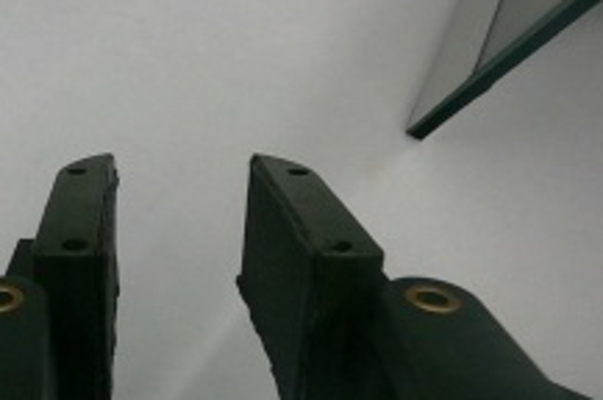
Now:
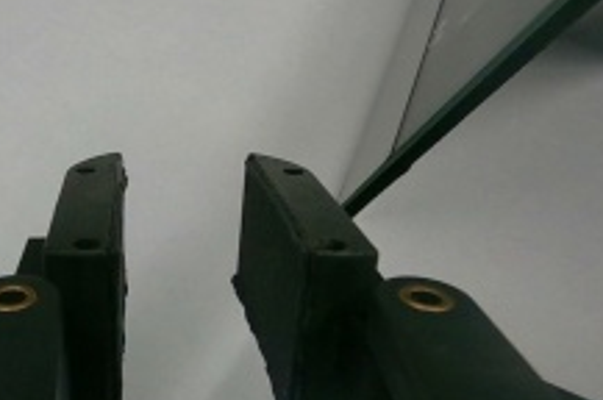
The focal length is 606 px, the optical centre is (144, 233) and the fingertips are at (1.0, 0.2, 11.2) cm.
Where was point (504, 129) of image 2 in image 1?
[575, 63]
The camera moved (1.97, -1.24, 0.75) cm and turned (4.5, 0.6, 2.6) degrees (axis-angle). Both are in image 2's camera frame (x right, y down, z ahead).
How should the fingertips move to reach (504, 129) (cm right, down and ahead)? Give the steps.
Same point in image 1: (575, 63)
Lens distortion: small
With the camera's turn undone = (575, 63) rotated by (-4.5, -0.6, -2.6) degrees = (550, 96)
Shift in x = 550 - 504 = 46 px
Pixels from centre = 550 - 144 = 406 px
Depth = (focal length * move right - pixels from centre * move ahead) / shift = (606 * 1.97 - 406 * 0.75) / 46 = (1193.82 - 304.5) / 46 = 889.32 / 46 = 19.3 cm
Right of the camera: about 11.6 cm
Down from the camera: about -3.4 cm
Offset = (right, down, depth) - fingertips = (11.6, -3.4, 19.3) - (1.0, 0.2, 11.2) = (10.6, -3.6, 8.1) cm
Would the fingertips close on that exact spot? no
